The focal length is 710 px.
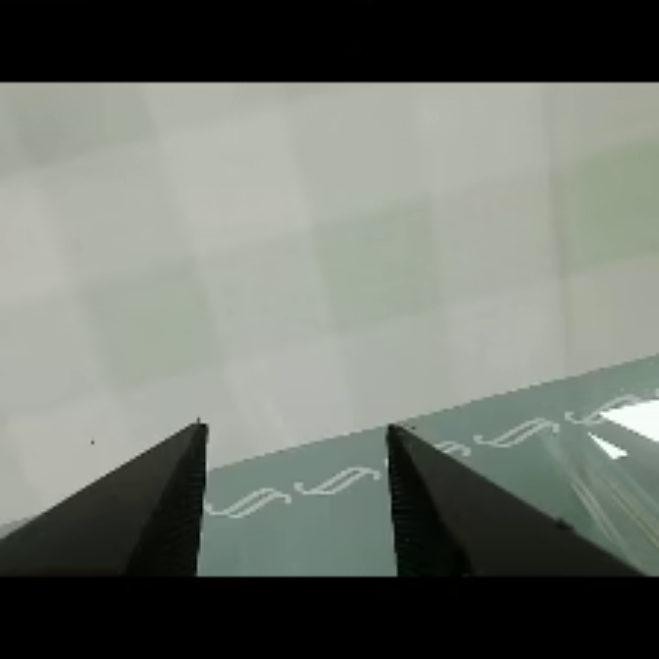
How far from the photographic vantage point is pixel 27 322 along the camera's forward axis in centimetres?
22.8

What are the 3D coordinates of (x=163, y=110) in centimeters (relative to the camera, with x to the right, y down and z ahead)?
(-4.2, -6.8, 20.9)

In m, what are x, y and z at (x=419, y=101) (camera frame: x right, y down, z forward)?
(0.034, -0.073, 0.215)

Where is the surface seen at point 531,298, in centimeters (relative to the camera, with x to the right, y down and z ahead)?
(7.8, -1.5, 24.4)

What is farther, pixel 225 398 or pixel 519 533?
pixel 225 398

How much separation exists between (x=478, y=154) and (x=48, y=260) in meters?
0.14

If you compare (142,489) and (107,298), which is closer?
(142,489)

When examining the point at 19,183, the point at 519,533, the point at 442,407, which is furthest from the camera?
the point at 442,407

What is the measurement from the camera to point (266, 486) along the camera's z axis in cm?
26.2

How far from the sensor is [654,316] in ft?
0.83

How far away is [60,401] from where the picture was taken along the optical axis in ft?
0.79

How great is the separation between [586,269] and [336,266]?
8.7cm

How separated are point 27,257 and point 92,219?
2.4cm

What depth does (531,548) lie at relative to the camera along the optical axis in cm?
7.4

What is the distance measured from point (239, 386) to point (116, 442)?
0.158 feet

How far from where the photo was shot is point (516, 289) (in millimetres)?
242

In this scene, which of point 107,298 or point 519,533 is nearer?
point 519,533

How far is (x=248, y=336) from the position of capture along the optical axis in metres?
0.24

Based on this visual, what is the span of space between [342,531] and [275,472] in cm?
3.8

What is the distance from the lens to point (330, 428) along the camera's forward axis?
0.26m

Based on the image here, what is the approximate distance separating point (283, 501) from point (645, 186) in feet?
0.55

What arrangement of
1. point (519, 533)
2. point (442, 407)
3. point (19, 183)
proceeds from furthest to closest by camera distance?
point (442, 407)
point (19, 183)
point (519, 533)

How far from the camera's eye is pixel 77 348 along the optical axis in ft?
0.77
